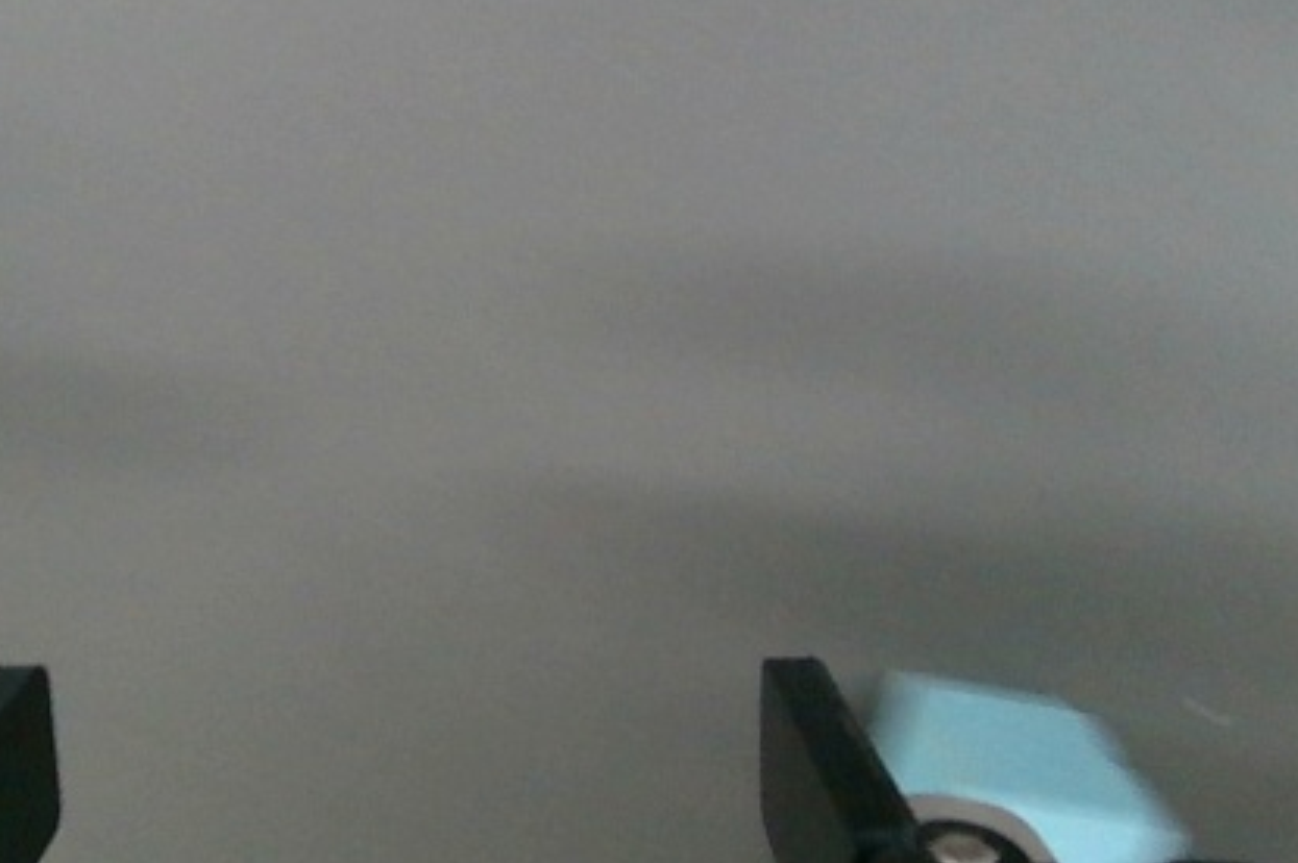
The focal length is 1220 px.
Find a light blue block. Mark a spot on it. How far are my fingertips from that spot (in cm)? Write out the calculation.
Where the fingertips would meet: pixel (412, 740), depth ≈ 16.4 cm
Light blue block: pixel (1018, 751), depth ≈ 37.6 cm
Forward = object depth − fingertip depth = 37.6 − 16.4 = 21.2 cm
Right of the fingertips ≈ 17.6 cm
Down from the fingertips ≈ 8.4 cm
Distance = √(forward² + right² + down²) = √(21.2² + 17.6² + 8.4²) = 28.8 cm
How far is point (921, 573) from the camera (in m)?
0.38
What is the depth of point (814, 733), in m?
0.13
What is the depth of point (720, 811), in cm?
40.0
